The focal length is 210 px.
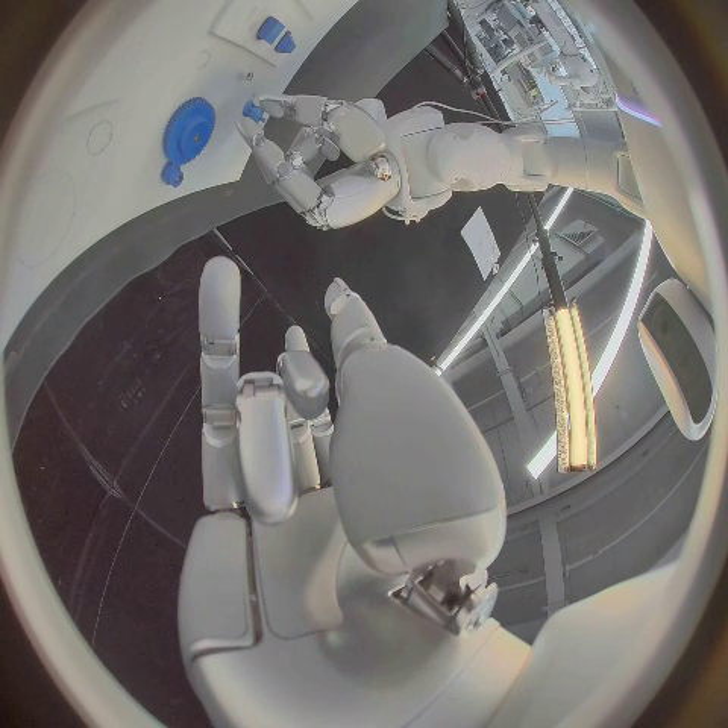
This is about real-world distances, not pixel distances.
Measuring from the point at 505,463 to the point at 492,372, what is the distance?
0.95 metres

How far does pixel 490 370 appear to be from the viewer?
2372 mm

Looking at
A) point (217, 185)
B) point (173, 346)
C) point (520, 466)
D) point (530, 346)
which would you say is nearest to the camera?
point (217, 185)

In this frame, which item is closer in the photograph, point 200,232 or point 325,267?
point 200,232

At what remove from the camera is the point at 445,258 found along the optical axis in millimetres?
943

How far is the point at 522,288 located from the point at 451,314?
7.953ft

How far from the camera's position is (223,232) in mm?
713

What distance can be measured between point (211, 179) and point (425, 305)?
3.269ft

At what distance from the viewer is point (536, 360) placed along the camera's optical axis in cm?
214.4

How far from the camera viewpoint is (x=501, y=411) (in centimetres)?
214.6

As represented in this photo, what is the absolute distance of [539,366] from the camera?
2116mm

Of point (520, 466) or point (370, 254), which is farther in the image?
point (520, 466)

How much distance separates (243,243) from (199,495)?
2.655 feet

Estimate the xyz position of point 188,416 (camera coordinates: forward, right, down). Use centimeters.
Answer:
(53.4, -56.1, 14.2)

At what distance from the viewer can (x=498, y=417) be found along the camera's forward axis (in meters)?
2.16

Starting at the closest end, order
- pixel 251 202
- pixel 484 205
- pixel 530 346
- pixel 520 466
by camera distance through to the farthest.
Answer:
pixel 251 202 → pixel 484 205 → pixel 520 466 → pixel 530 346

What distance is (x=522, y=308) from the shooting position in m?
2.47

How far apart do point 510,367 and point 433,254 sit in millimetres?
1755

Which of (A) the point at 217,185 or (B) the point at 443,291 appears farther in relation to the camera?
(B) the point at 443,291

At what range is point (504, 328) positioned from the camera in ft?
8.71

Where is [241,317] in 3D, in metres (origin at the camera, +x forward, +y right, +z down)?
(0.752, -0.474, -0.149)

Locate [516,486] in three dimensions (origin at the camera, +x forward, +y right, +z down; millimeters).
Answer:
(1681, 1751, 1085)

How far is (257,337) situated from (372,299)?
0.54m
